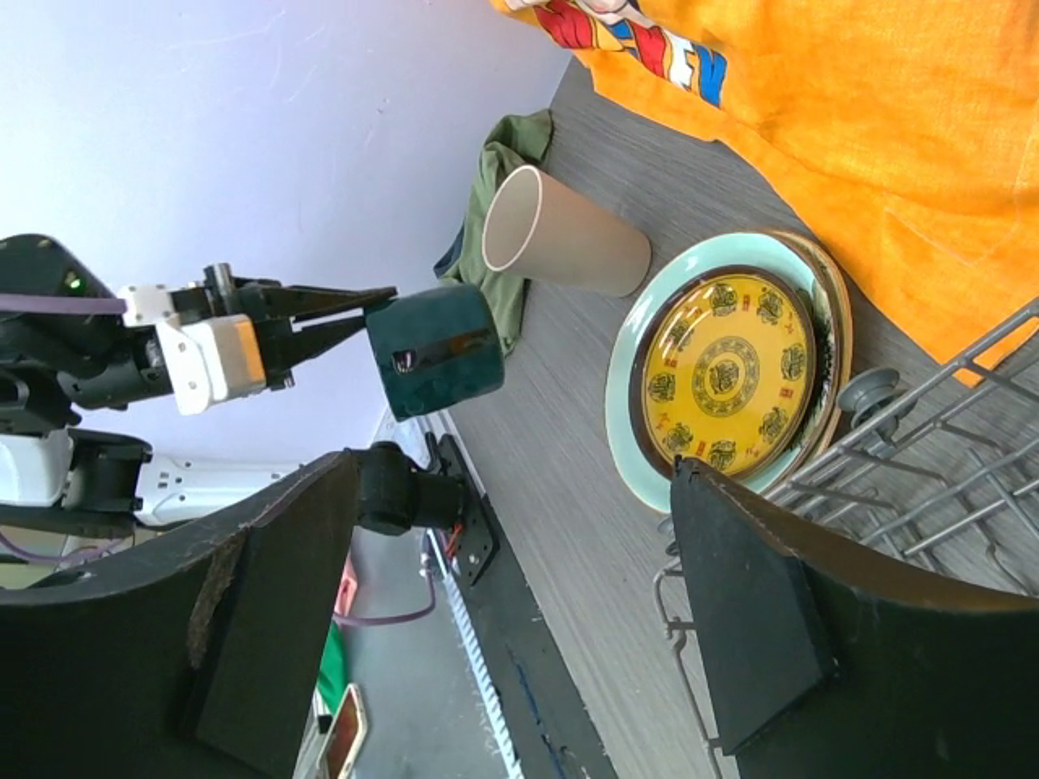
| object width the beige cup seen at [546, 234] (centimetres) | 7 |
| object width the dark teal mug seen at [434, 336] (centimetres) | 8 |
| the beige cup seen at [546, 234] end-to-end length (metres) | 0.14 |
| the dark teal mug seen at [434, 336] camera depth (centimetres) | 43 |
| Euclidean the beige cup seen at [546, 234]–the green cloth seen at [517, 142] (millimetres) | 311 |
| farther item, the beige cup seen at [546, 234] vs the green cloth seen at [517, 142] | green cloth |
